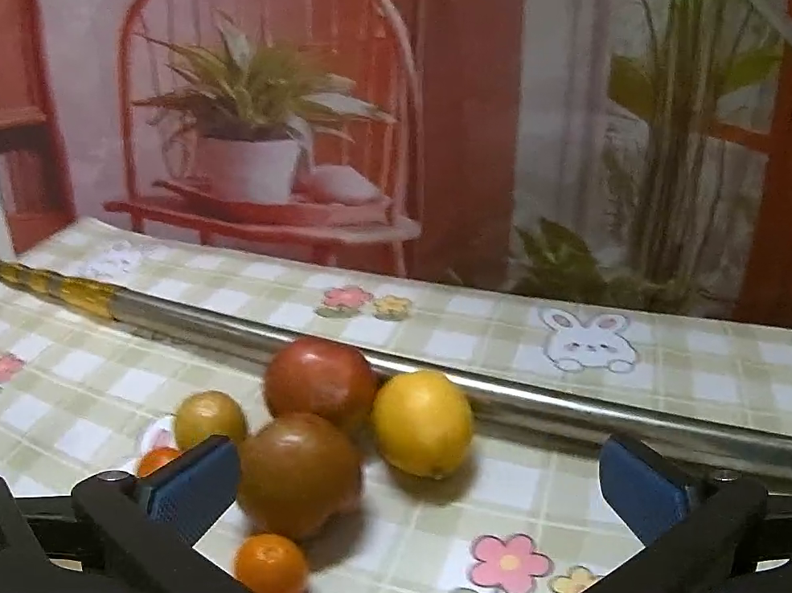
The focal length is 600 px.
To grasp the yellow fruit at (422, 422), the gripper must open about 5.8 centimeters.
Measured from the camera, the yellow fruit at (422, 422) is 32.2 centimeters away.
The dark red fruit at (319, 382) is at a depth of 33.8 centimeters.
